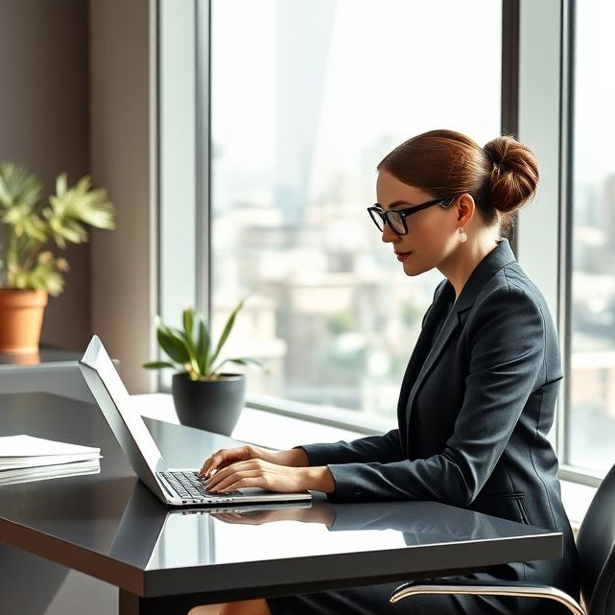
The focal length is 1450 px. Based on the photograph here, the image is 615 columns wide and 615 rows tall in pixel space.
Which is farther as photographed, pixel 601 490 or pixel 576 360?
pixel 576 360

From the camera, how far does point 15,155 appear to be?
5817mm

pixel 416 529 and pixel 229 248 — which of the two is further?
pixel 229 248

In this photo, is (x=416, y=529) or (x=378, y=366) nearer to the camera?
(x=416, y=529)

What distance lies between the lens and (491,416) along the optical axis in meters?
2.40

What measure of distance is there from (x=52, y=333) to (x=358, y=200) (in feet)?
5.11

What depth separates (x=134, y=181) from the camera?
5.75m

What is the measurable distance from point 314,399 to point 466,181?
9.08 ft

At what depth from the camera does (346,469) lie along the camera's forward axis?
2.34 metres

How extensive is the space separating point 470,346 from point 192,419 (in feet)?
7.59

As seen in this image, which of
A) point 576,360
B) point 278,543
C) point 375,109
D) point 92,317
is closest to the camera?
point 278,543

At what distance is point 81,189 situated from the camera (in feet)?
18.5

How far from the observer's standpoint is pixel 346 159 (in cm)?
513

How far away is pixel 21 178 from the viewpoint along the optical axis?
18.8 ft

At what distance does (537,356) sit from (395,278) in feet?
8.17

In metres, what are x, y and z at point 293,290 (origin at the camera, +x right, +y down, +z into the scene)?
(-0.05, -0.06, 5.37)

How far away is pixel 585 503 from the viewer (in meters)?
3.77

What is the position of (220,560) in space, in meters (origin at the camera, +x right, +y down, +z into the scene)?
(-0.11, 0.33, 1.87)

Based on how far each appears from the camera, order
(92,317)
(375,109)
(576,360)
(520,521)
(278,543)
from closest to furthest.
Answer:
(278,543)
(520,521)
(576,360)
(375,109)
(92,317)

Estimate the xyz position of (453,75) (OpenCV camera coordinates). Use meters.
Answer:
(0.46, -0.74, 4.61)

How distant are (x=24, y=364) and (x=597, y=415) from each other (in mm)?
2079

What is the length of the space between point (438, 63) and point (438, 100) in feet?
0.38

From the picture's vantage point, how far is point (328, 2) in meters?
5.18
